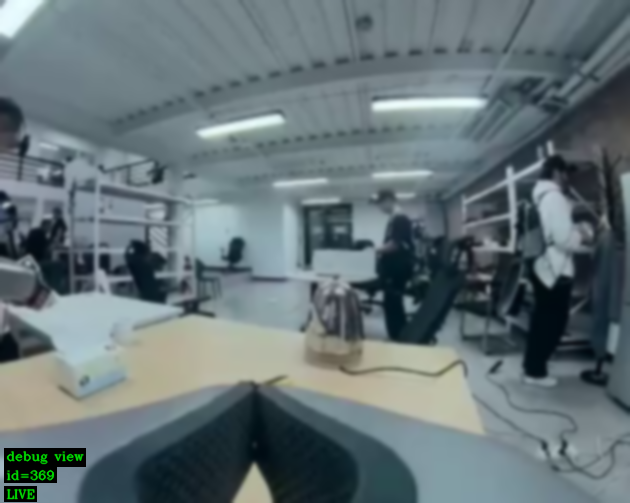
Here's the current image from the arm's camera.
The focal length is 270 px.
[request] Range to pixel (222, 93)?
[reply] about 2.64 m
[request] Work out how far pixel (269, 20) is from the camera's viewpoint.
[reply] about 1.77 m
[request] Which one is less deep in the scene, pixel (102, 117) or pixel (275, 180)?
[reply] pixel (102, 117)
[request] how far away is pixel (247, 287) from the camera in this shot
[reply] about 5.43 m
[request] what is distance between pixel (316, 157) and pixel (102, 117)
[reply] about 3.49 m
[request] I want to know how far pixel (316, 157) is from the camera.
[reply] about 4.79 m
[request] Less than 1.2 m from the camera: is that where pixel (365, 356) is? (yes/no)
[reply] yes
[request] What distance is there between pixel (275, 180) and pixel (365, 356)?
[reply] about 4.84 m
